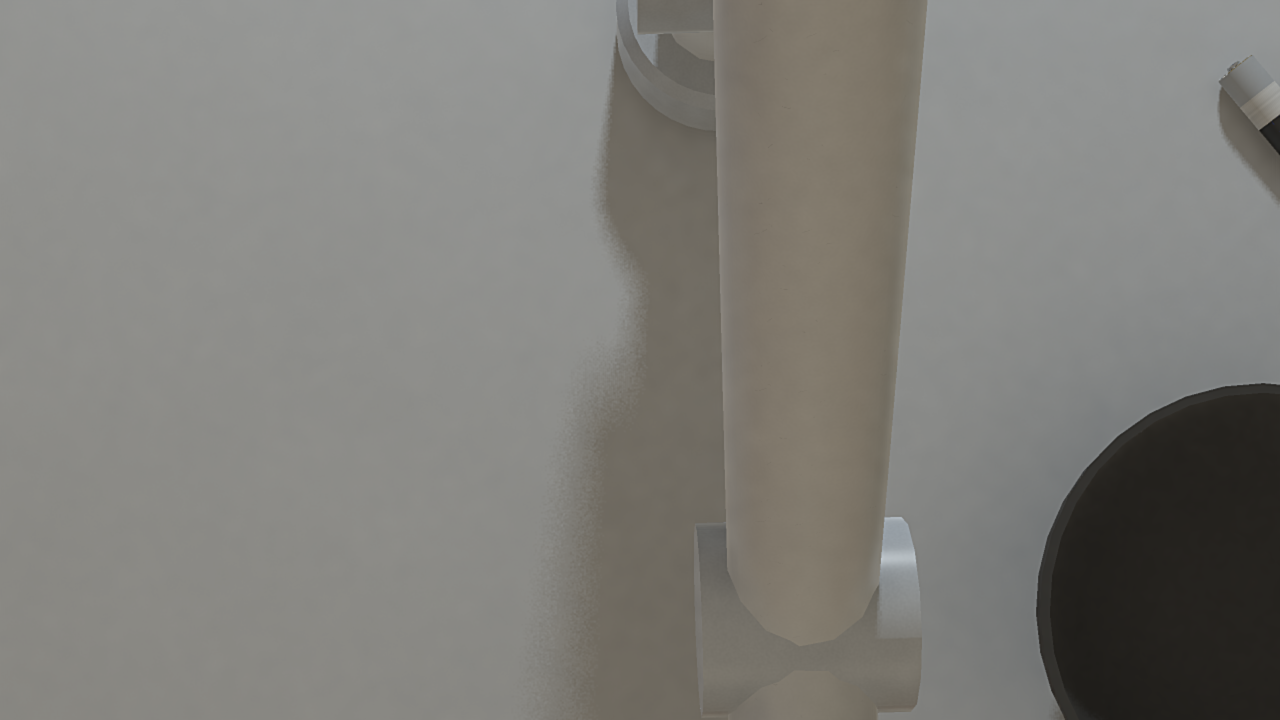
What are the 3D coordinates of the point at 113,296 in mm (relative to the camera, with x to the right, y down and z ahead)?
(-181, -22, 619)

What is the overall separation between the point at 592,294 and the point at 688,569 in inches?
3.91

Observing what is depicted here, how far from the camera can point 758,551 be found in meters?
0.463

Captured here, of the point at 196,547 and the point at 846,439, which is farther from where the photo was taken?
the point at 196,547

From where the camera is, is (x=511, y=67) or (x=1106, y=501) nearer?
(x=1106, y=501)

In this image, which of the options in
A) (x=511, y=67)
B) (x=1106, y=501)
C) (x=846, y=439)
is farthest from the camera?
(x=511, y=67)

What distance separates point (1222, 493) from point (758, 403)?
0.252m

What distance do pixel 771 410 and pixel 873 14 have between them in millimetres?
115

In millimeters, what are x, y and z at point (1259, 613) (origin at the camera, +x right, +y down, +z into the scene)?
(207, 85, 603)

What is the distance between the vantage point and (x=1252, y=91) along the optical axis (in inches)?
24.25

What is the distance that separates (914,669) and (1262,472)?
0.176 metres

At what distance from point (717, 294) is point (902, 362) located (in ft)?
0.221

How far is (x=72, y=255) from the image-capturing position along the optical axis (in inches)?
24.45

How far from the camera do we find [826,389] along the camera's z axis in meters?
0.409

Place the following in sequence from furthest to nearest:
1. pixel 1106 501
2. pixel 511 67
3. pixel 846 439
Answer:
1. pixel 511 67
2. pixel 1106 501
3. pixel 846 439

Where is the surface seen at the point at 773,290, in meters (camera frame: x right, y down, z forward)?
(0.029, -0.015, 0.388)

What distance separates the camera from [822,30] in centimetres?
33.3

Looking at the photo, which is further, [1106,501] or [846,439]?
[1106,501]

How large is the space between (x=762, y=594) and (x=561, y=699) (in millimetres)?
149

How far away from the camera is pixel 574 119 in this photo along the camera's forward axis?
628mm

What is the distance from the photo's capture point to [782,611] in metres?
0.477

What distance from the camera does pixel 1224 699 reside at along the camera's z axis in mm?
599

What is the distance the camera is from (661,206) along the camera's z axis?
0.624 metres
